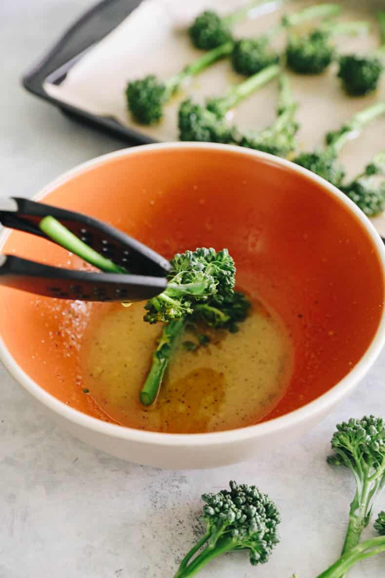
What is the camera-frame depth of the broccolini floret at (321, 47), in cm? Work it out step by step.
Edge pixels: (285, 61), (366, 30)
Physical span parallel to the image plane: about 8.8 cm
Apparent span = sqrt((366 - 285)^2 + (61 - 30)^2) = 87 px
Focal length: about 940 px
Depth = focal length * physical span / apparent span = 940 * 8.8 / 87 = 95.1 cm
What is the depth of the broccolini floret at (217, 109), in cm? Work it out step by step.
Edge pixels: (177, 115), (279, 73)
Physical span parallel to the image plane: about 9.3 cm
Apparent span = sqrt((279 - 177)^2 + (115 - 73)^2) = 110 px
Depth = focal length * physical span / apparent span = 940 * 9.3 / 110 = 79.5 cm
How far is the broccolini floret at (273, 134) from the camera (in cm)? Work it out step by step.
Edge pixels: (285, 73), (240, 146)
Physical span parallel to the image plane: about 7.4 cm
Apparent span = sqrt((285 - 240)^2 + (146 - 73)^2) = 86 px
Depth = focal length * physical span / apparent span = 940 * 7.4 / 86 = 80.9 cm
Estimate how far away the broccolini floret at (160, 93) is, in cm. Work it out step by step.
Edge pixels: (125, 91), (233, 47)
Physical span parallel to the image plane: about 10.5 cm
Apparent span = sqrt((233 - 125)^2 + (91 - 47)^2) = 117 px
Depth = focal length * physical span / apparent span = 940 * 10.5 / 117 = 84.4 cm
